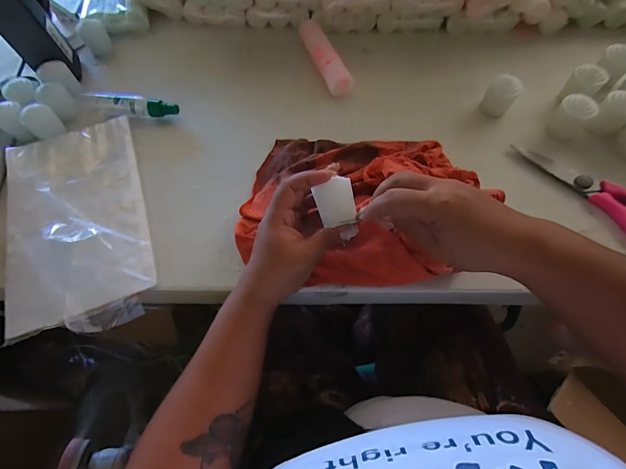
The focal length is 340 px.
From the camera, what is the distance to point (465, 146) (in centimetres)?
43.5

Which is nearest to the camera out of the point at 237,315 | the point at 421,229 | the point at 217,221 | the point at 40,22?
the point at 421,229

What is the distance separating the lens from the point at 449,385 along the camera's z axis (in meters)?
0.42

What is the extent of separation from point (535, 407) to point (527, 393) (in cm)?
2.7

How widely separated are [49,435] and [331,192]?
126.3 centimetres

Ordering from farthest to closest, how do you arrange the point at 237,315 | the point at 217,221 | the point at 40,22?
the point at 40,22
the point at 217,221
the point at 237,315

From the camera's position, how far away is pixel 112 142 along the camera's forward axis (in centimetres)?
44.7

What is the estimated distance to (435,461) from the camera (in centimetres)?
20.5

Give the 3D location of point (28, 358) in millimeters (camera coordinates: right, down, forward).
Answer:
(-864, 378, 1019)

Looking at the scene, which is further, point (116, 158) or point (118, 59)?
point (118, 59)

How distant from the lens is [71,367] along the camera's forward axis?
1.02 meters

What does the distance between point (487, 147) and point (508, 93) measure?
0.07 m

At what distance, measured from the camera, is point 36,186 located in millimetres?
408

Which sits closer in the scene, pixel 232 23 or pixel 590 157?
pixel 590 157

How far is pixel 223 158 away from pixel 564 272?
380 millimetres

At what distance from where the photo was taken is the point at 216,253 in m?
0.38

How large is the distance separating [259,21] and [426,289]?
0.50 meters

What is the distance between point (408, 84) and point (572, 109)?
0.668 feet

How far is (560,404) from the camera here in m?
0.73

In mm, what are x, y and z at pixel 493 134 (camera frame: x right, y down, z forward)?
(236, -131, 438)

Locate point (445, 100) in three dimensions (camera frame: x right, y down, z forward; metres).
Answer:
(0.185, -0.187, 0.466)

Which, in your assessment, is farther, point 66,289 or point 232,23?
point 232,23

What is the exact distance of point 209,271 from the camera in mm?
370
